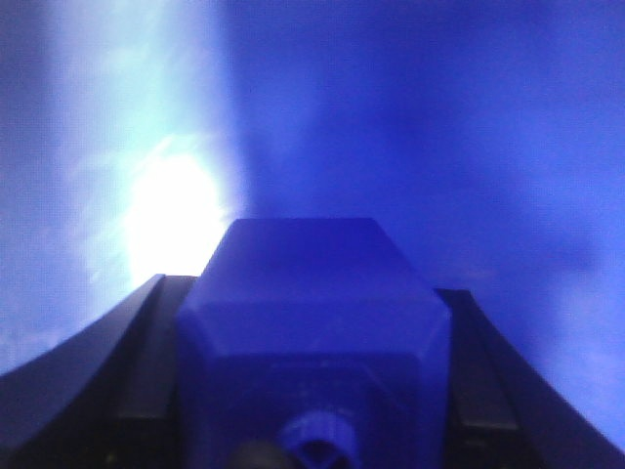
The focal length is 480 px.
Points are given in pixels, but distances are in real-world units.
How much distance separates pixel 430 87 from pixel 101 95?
116mm

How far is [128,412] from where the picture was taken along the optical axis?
0.073m

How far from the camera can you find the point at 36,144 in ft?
0.555

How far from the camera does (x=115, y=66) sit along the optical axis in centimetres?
17.0

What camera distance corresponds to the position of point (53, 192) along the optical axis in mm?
169

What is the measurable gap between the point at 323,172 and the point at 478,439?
112mm

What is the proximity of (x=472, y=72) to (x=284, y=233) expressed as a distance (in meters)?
0.104

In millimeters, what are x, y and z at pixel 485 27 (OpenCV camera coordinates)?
(66, -67, 175)

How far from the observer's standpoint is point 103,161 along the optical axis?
16.9cm

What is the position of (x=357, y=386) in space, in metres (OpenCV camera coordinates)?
(0.008, 0.024, 0.069)

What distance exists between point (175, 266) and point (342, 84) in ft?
0.286

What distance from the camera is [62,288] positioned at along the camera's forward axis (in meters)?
0.170

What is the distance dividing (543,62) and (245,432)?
0.165 meters

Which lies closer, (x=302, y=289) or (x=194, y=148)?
(x=302, y=289)

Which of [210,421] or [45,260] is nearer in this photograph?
[210,421]

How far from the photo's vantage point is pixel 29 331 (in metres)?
0.170

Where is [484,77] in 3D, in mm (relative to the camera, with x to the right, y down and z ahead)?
(66, -49, 174)

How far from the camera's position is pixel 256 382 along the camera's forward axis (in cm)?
6.8

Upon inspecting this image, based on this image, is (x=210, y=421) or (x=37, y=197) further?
(x=37, y=197)

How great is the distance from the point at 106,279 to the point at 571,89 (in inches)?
6.99

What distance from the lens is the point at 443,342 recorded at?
0.071 meters
